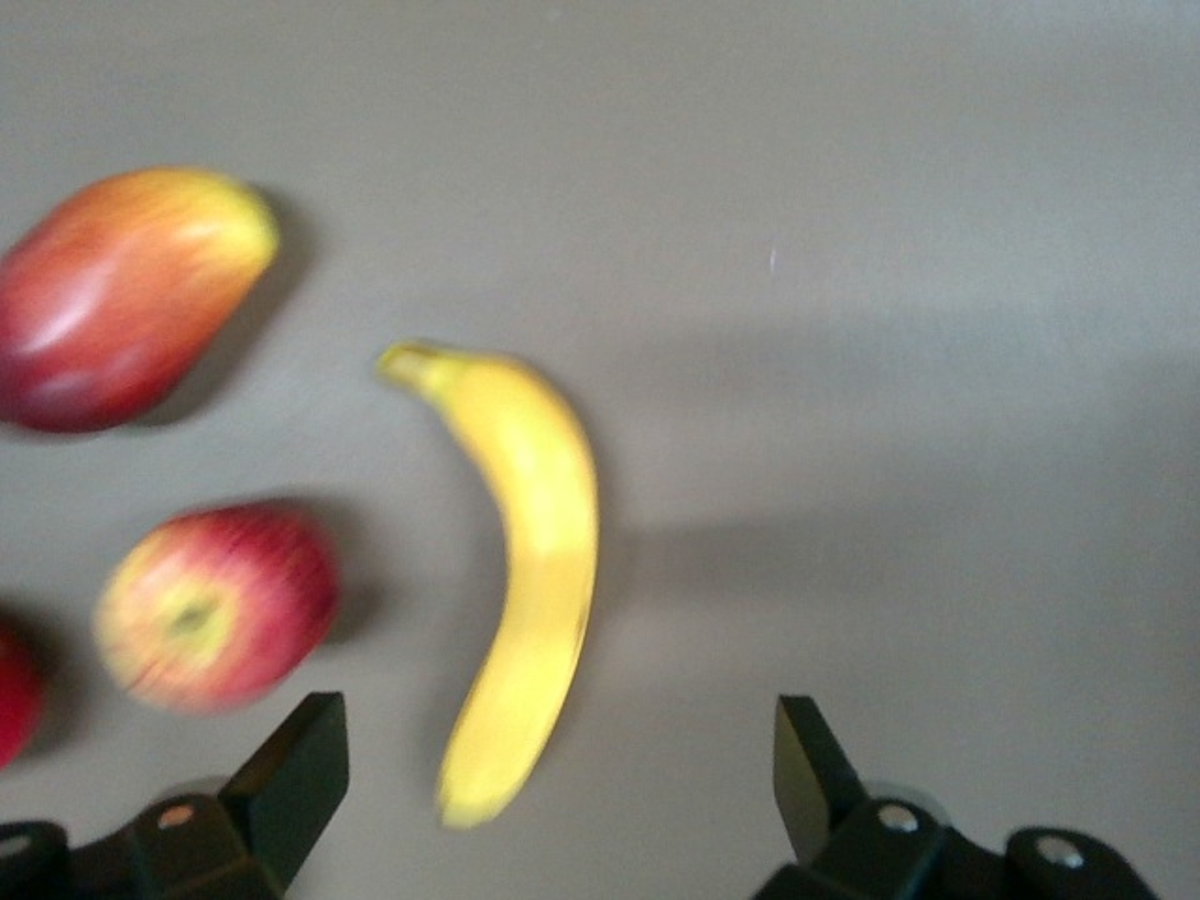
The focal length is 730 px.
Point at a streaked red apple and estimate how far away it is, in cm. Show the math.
Pixel: (218, 606)
Edges: (148, 536), (286, 674)
Span in the image = √((286 - 148)² + (674 - 536)²) = 195 px
Physical span ≈ 6.5 cm
Distance = focal length · physical span / span in the image = 730 · 6.5 / 195 = 24.3 cm
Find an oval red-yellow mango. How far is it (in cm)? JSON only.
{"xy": [122, 291], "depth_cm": 23.6}
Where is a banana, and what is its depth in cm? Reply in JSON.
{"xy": [529, 563], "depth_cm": 27.0}
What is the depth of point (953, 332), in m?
0.302
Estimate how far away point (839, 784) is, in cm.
11.7
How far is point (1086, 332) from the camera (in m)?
0.304
